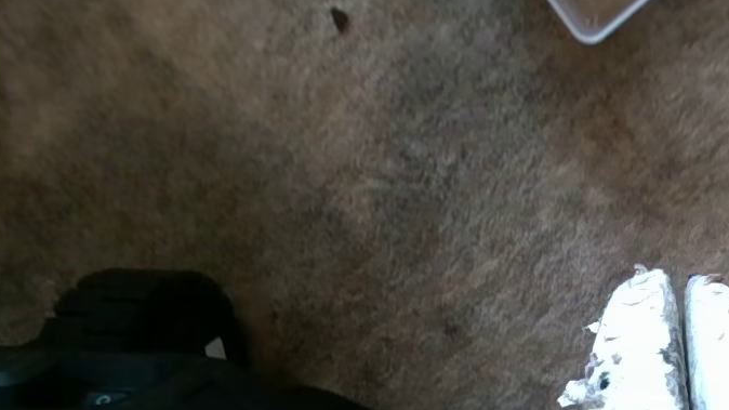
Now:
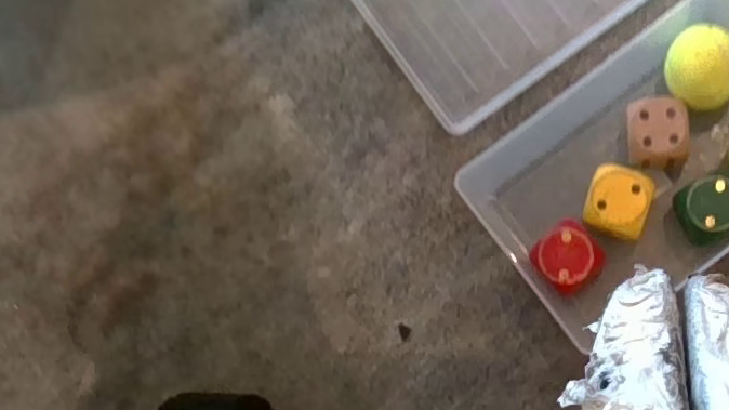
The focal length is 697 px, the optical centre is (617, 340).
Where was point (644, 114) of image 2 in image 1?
out of view
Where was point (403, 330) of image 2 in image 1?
[338, 17]
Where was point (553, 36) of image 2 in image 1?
out of view
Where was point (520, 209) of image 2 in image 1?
out of view
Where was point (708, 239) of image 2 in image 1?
out of view
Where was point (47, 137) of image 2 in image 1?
out of view
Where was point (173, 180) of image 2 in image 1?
out of view
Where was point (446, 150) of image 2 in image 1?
out of view
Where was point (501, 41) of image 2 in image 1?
out of view
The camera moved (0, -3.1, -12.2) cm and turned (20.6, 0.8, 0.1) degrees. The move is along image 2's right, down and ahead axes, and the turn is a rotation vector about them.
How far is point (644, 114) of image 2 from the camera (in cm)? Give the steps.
Match in image 1: out of view, so can't triangulate
Depth: about 57.1 cm
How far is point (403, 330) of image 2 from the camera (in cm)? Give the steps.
Match in image 1: (338, 17)
Lens distortion: small
With the camera's turn undone = (338, 17) rotated by (-20.6, -0.8, -0.1) degrees = (352, 288)
Disparity in x = 352 - 403 = -51 px
Pixels from centre = 352 - 617 = -265 px
Depth = (focal length * move right - pixels from centre * move ahead) / disparity = (697 * 0 - (-265) * (-12.2)) / (-51) = (0 - 3233) / (-51) = -3233 / (-51) = 63.4 cm
